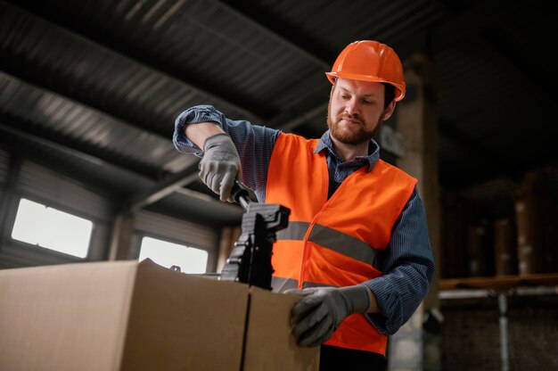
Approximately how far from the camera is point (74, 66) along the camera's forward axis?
24.3 ft

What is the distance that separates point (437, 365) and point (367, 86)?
11.3 feet

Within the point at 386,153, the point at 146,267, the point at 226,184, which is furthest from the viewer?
the point at 386,153

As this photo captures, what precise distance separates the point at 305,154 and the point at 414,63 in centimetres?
423

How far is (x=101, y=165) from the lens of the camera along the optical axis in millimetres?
10406

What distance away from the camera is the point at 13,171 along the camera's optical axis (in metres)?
9.33

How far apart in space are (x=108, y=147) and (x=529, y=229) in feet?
24.0

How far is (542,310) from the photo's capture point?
871cm

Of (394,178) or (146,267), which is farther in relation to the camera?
(394,178)

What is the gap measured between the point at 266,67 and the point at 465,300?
5.94 m

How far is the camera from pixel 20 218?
374 inches

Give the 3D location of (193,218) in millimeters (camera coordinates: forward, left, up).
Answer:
(13250, 2164, -827)

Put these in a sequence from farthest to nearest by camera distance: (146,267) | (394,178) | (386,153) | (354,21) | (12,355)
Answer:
(354,21), (386,153), (394,178), (12,355), (146,267)

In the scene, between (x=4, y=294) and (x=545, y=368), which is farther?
(x=545, y=368)

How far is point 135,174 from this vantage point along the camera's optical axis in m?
10.4

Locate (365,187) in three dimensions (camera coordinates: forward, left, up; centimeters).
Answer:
(177, -29, -1)

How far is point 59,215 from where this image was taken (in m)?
10.2

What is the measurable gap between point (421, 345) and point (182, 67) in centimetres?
486

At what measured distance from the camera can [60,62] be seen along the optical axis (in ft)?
24.1

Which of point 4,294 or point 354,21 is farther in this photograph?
point 354,21

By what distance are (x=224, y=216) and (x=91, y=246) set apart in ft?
11.4

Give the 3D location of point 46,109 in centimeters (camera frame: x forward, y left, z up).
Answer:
(847, 377, 124)

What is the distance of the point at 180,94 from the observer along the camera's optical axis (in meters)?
7.85
